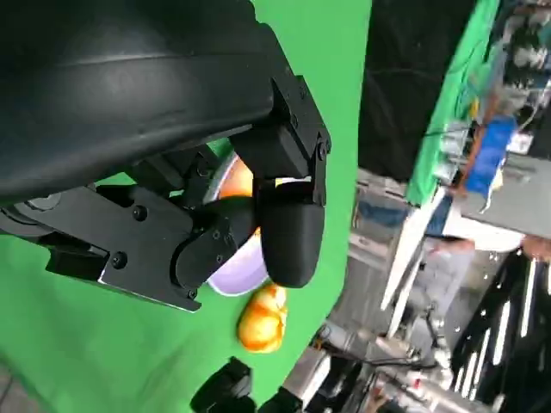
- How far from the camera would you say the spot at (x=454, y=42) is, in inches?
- Around 33 inches
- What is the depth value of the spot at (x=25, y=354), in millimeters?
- Around 230 millimeters
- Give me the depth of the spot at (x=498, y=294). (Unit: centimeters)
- Around 398 centimeters
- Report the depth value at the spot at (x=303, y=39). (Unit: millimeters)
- Around 391 millimeters
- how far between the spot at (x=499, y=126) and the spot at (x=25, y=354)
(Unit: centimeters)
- Around 125 centimeters
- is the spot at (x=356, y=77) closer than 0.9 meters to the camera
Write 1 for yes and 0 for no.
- 1
